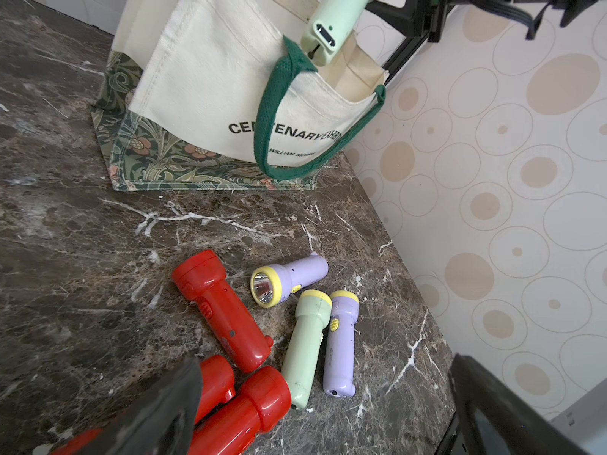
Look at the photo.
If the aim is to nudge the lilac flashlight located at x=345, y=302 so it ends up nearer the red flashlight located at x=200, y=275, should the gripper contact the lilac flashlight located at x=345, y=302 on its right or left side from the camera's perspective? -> right
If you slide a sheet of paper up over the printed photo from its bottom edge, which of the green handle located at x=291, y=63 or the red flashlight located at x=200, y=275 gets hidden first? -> the red flashlight
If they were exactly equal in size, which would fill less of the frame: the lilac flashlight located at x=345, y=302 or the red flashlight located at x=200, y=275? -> the lilac flashlight
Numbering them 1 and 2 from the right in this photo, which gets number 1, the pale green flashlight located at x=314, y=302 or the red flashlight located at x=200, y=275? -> the pale green flashlight
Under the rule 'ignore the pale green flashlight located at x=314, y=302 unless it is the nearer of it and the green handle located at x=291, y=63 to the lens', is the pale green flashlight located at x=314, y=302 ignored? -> yes
